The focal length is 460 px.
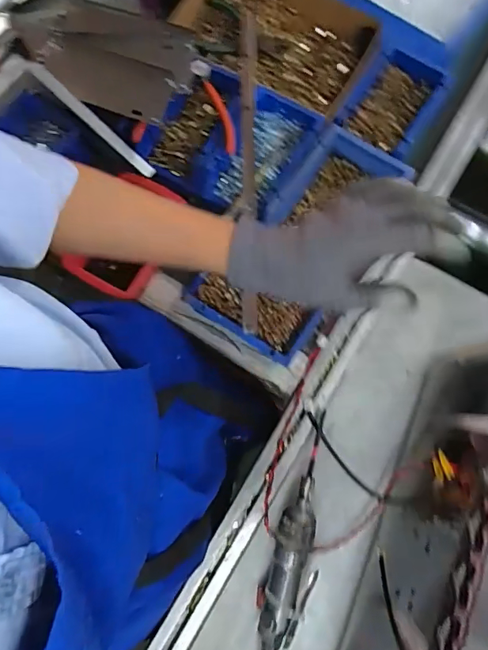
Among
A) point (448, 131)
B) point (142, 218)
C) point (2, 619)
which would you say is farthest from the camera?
point (448, 131)

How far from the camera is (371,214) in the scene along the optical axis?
326mm

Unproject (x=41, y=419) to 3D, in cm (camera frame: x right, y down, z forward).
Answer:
(-10.3, 4.8, 24.5)

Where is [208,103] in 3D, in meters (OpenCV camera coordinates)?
(-0.048, -0.308, 0.629)

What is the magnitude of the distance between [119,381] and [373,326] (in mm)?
401

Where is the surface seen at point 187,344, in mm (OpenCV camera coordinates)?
(-68, 23, 576)

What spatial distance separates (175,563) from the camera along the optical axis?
17.31 inches

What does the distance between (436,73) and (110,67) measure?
419mm

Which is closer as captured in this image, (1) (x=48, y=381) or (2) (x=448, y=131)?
(1) (x=48, y=381)

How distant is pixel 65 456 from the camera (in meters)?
0.263

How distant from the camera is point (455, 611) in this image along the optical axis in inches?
15.80

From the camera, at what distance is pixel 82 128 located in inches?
22.72

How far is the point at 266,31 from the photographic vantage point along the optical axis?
64.5 cm

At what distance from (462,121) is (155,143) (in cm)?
44.0

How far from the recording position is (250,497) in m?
0.592

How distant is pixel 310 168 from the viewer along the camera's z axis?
554mm

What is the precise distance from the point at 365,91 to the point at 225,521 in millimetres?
586

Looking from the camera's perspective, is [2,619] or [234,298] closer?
[2,619]

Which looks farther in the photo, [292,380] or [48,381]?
[292,380]

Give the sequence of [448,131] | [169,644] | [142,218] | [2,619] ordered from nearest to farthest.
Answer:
[2,619]
[142,218]
[169,644]
[448,131]

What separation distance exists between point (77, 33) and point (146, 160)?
17.5 cm

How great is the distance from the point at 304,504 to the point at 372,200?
370mm

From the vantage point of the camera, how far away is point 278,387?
57.9 cm
